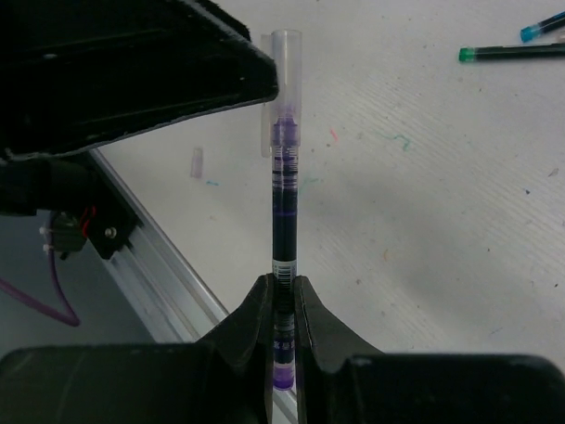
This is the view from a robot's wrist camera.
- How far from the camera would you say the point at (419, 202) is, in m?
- Its depth is about 0.287 m.
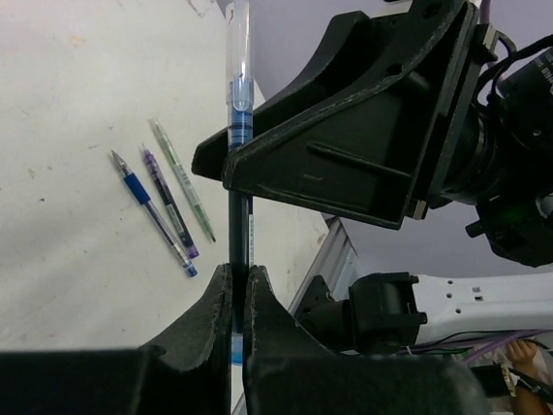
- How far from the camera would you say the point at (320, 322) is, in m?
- Its depth is about 0.469 m.
